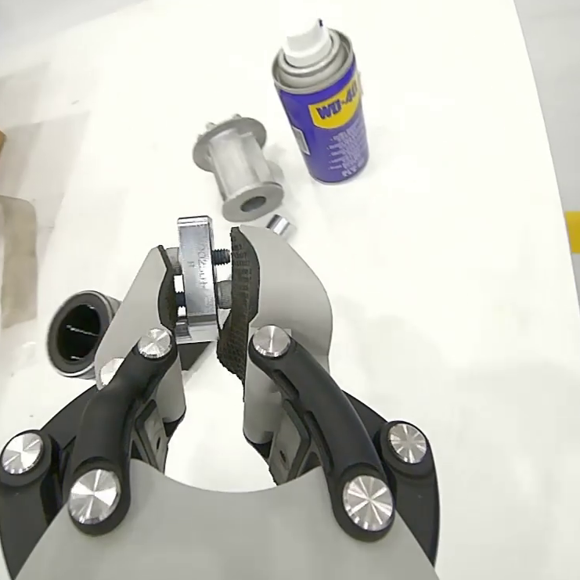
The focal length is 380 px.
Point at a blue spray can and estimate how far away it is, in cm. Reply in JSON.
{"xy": [317, 81], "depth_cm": 19.1}
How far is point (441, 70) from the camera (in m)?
0.271
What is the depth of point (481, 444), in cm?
18.2
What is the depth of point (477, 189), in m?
0.230
